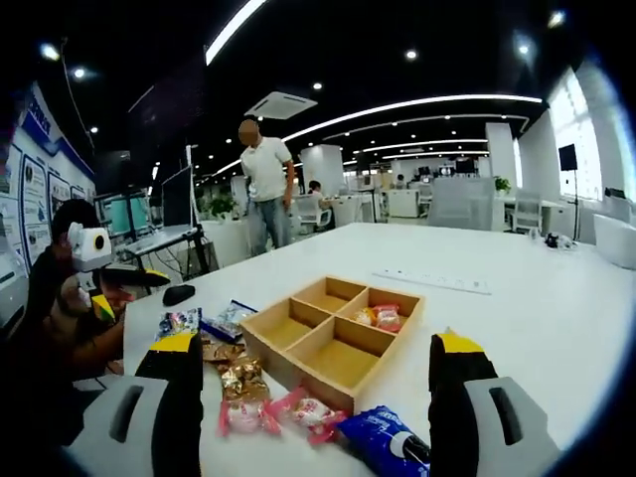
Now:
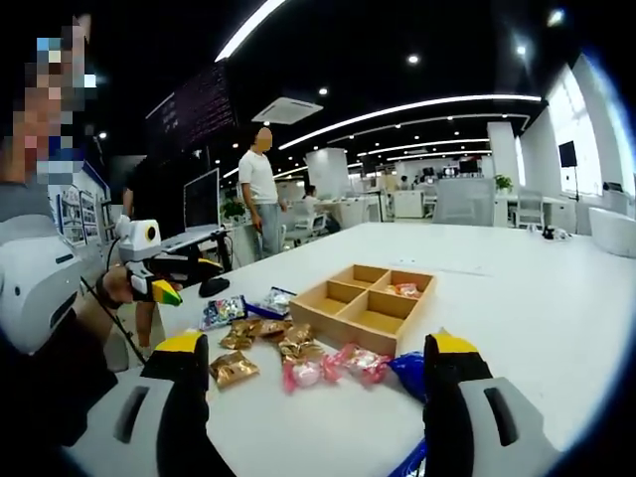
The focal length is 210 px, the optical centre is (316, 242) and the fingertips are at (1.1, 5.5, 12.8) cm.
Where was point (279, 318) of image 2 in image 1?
[230, 341]
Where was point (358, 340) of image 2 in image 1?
[310, 385]
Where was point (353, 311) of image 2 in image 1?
[309, 345]
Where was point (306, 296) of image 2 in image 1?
[261, 318]
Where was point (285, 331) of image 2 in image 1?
[232, 359]
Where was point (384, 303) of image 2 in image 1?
[353, 334]
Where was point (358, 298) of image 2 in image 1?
[320, 326]
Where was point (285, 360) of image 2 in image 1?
[225, 396]
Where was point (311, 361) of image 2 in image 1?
[250, 405]
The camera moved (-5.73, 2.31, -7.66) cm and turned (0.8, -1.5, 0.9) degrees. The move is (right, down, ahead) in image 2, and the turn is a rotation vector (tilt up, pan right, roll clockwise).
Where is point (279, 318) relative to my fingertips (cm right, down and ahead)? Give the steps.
Same point in image 1: (230, 341)
Lens distortion: too large to triangulate
Depth by eye ≈ 36.7 cm
Right of the camera ≈ -6.8 cm
Down from the camera ≈ 14.1 cm
From the fingertips = (right, down, depth) - fingertips = (-6.8, 14.1, 36.7) - (1.1, 5.5, 12.8) = (-7.9, 8.6, 23.9) cm
If I closed now, would that point be between the fingertips? no
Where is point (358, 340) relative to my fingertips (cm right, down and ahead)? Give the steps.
Same point in image 1: (310, 385)
Lens distortion: too large to triangulate
Depth by eye ≈ 26.6 cm
Right of the camera ≈ 5.8 cm
Down from the camera ≈ 13.6 cm
From the fingertips = (right, down, depth) - fingertips = (5.8, 13.6, 26.6) - (1.1, 5.5, 12.8) = (4.7, 8.1, 13.8) cm
If I closed now, would that point be between the fingertips? no
